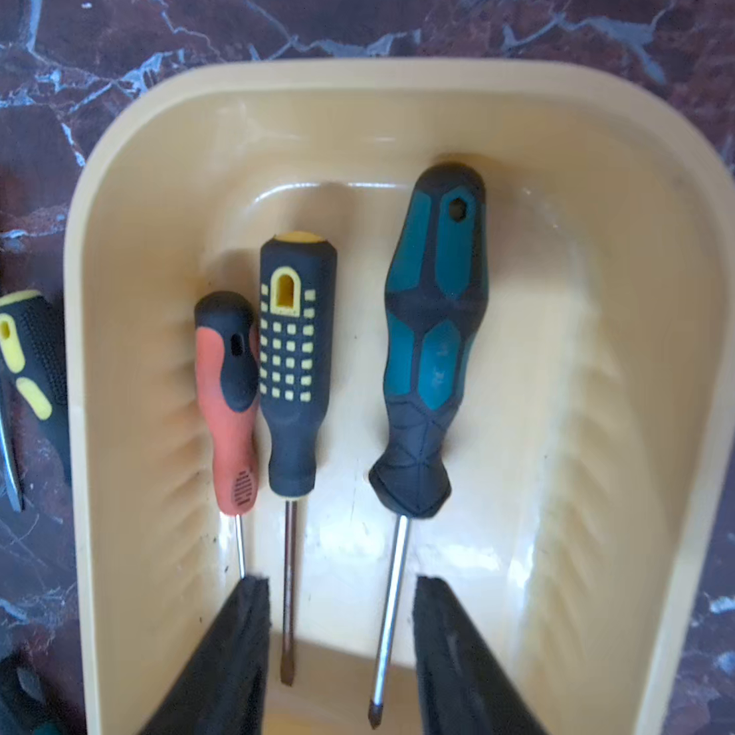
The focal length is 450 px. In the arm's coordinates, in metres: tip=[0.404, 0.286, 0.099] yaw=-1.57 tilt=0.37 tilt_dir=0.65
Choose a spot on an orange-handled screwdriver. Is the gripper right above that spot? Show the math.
Orange-handled screwdriver: pixel (227, 340)
Where the gripper would land: (382, 464)
Gap right in the image ≈ -0.056 m
Gap up in the image ≈ 0.038 m
Image right, in the arm's axes = (cos(yaw), sin(yaw)) = (cos(-1.57), sin(-1.57)) = (0.001, -1.000)
Image up, in the arm's axes = (-sin(yaw), cos(yaw)) = (1.000, 0.001)
Move = gap right · image right + gap up · image up = -0.056 · (0.001, -1.000) + 0.038 · (1.000, 0.001) = (0.038, 0.056) m
New position = tip + move = (0.404, 0.286) + (0.038, 0.056) = (0.442, 0.342) m
Length of the move = √(0.038² + 0.056²) = 0.068 m
Lined up (within 0.02 m)? 0.068 ≥ 0.02, so no
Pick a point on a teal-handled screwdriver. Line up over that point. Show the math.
Teal-handled screwdriver: pixel (435, 284)
Where the gripper would land: (382, 464)
Gap right in the image ≈ 0.016 m
Gap up in the image ≈ 0.058 m
Image right, in the arm's axes = (cos(yaw), sin(yaw)) = (cos(-1.57), sin(-1.57)) = (0.001, -1.000)
Image up, in the arm's axes = (-sin(yaw), cos(yaw)) = (1.000, 0.001)
Move = gap right · image right + gap up · image up = 0.016 · (0.001, -1.000) + 0.058 · (1.000, 0.001) = (0.058, -0.016) m
New position = tip + move = (0.404, 0.286) + (0.058, -0.016) = (0.462, 0.270) m
Length of the move = √(0.058² + (-0.016)²) = 0.060 m
Lined up already (within 0.02 m)? 0.060 ≥ 0.02, so no
